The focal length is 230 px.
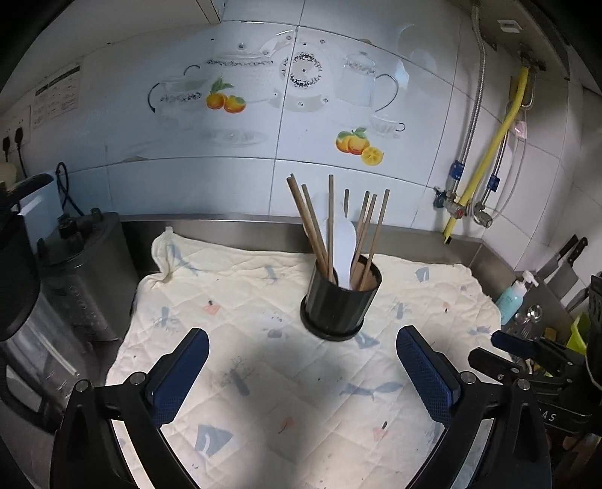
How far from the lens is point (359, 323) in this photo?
1.184 feet

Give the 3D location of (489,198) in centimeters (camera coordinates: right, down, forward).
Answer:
(54.1, -17.9, 48.5)

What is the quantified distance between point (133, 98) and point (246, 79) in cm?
19.7

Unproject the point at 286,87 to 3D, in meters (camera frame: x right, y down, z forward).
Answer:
(-0.023, -0.274, 0.290)

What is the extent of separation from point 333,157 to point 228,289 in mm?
302

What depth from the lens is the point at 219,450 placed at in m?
0.19

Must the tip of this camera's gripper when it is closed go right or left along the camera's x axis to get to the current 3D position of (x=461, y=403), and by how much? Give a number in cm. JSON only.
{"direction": "right", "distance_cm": 5.5}

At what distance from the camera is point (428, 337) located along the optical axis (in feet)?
1.25

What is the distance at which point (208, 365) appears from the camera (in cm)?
28.1

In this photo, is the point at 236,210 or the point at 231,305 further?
the point at 236,210

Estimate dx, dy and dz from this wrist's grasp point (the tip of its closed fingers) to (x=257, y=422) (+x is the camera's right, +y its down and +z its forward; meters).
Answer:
(-0.053, 0.163, 0.101)

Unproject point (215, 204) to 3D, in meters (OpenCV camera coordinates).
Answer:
(-0.156, -0.103, 0.393)

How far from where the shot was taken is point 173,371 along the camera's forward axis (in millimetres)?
73

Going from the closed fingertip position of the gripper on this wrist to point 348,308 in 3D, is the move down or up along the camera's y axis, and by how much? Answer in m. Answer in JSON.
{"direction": "down", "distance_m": 0.031}

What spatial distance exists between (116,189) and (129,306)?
0.22 m

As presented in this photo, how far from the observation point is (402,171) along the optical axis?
0.41 metres

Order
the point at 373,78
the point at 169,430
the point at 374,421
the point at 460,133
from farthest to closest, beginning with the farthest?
the point at 460,133 → the point at 373,78 → the point at 374,421 → the point at 169,430

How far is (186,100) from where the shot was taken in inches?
10.56

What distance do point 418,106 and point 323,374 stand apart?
49.8 centimetres

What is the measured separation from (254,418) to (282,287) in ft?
0.81

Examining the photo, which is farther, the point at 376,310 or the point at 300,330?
the point at 376,310

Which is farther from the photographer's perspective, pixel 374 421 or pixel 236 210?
pixel 236 210

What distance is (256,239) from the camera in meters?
0.42

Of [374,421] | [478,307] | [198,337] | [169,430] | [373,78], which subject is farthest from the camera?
[478,307]

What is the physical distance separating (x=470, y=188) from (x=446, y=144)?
132 mm

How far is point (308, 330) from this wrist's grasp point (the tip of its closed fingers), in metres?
0.25

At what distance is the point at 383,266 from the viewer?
19.39 inches
